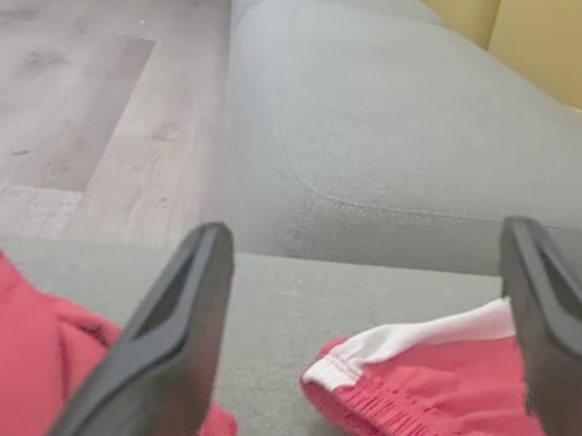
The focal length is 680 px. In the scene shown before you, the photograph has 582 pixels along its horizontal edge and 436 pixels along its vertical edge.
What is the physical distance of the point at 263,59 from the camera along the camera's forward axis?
1.13 m

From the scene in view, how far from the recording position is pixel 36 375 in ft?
0.81

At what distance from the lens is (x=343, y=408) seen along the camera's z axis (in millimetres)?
296

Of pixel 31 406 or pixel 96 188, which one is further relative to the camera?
pixel 96 188

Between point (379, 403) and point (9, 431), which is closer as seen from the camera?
point (9, 431)

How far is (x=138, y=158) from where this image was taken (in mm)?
1478

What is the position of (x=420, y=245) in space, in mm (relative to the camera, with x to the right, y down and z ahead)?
(130, 27, 671)

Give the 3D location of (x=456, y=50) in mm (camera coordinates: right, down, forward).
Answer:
(328, -332, 1306)

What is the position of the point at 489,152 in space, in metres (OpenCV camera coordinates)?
(0.235, -0.078, 0.780)

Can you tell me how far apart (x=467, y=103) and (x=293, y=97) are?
251 millimetres

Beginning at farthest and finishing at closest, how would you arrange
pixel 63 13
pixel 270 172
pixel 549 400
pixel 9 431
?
pixel 63 13 > pixel 270 172 > pixel 9 431 > pixel 549 400

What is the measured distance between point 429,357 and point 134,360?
26.1 centimetres

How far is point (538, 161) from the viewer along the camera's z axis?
30.93 inches

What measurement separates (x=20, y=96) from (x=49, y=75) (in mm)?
190

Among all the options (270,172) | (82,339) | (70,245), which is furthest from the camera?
(270,172)

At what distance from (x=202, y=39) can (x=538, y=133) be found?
6.050ft

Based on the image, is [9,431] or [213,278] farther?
[9,431]

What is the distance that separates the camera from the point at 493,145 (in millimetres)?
804

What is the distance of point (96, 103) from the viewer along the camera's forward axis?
173.5 centimetres

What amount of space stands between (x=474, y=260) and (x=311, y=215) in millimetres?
171

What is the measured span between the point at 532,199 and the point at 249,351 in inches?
18.13

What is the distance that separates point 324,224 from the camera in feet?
2.19

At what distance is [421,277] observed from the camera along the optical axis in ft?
1.59
